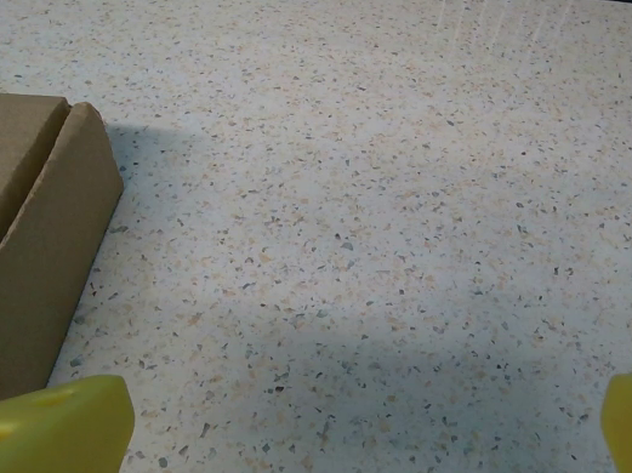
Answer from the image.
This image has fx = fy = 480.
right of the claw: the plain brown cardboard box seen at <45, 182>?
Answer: no
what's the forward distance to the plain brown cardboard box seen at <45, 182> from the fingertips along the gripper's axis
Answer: Approx. 7.8 centimeters.
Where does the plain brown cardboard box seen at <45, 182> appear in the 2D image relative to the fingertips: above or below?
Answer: Above.
